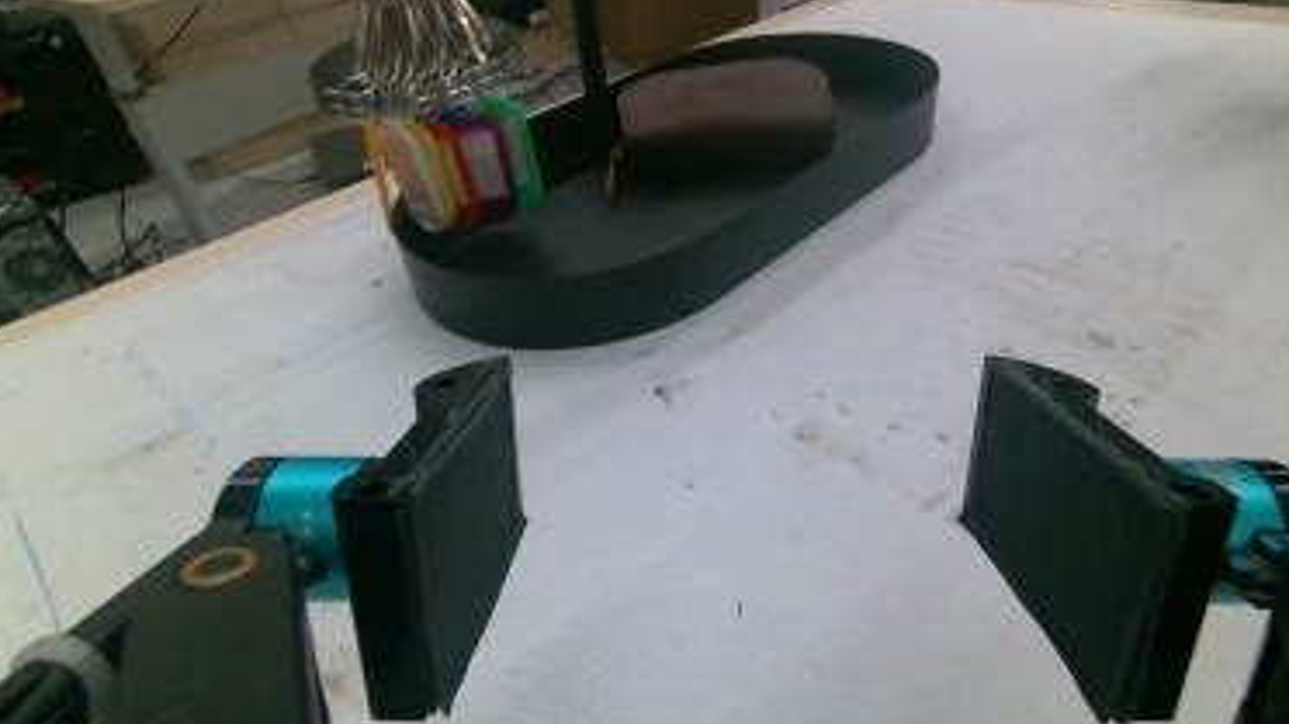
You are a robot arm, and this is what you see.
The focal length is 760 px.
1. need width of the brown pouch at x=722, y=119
Around 9.9 centimeters.
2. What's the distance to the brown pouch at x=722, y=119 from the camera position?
Around 35.9 centimeters.
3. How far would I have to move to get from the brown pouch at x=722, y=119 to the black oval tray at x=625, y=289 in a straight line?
Around 14.2 centimeters.
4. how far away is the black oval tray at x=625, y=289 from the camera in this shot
Around 26.2 centimeters.
